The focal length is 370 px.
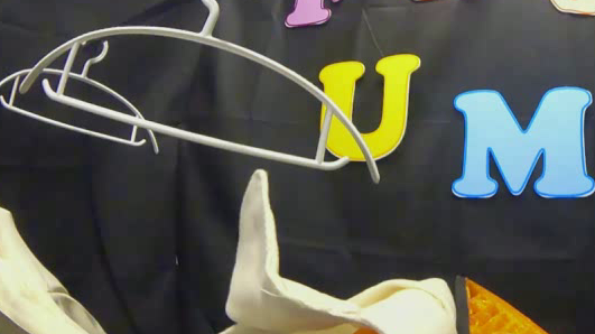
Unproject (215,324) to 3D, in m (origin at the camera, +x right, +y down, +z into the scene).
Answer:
(-0.338, 0.590, 1.105)

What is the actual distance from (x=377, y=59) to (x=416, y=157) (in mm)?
329

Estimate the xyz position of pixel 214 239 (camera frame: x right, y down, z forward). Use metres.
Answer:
(-0.282, 0.256, 1.116)

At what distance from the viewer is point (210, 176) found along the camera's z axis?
3.708 feet

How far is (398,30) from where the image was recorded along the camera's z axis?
2.953 ft

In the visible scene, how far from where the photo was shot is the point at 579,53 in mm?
624

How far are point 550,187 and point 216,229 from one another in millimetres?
961

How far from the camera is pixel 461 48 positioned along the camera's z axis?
2.614 feet

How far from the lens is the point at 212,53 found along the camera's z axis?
1171mm

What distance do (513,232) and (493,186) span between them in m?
0.14

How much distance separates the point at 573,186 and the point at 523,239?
0.609 ft

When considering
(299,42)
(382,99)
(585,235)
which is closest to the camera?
(585,235)

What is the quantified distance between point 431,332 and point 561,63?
2.879ft

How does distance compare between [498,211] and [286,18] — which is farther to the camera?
[286,18]

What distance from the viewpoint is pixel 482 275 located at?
29.23 inches

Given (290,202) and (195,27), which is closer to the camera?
(290,202)

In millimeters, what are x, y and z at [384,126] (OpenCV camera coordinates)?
(223, -119, 892)

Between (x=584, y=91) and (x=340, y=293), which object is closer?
(x=584, y=91)

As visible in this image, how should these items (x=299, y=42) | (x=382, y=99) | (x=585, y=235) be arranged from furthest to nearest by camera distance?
(x=299, y=42)
(x=382, y=99)
(x=585, y=235)

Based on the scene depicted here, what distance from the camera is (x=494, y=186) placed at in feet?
2.40

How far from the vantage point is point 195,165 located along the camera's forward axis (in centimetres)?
113.8

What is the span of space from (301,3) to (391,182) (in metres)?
0.73

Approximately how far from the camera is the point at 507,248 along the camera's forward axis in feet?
2.34
